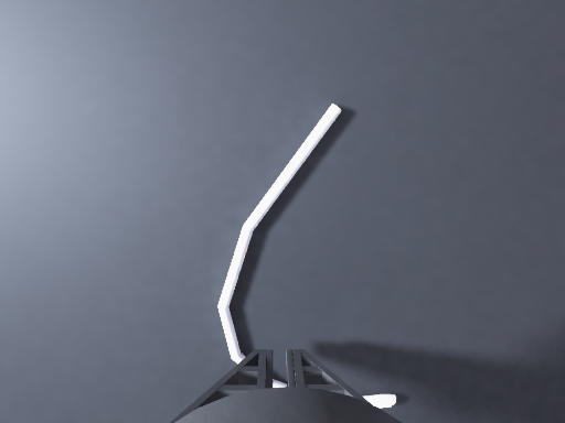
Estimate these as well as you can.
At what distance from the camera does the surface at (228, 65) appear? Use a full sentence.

Looking through the camera, the surface at (228, 65) is about 12.1 centimetres away.

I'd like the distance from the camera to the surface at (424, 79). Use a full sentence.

The estimated depth of the surface at (424, 79) from the camera is 12.6 centimetres.

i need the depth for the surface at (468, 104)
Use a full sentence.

From the viewpoint of this photo, the surface at (468, 104) is 12.8 centimetres away.

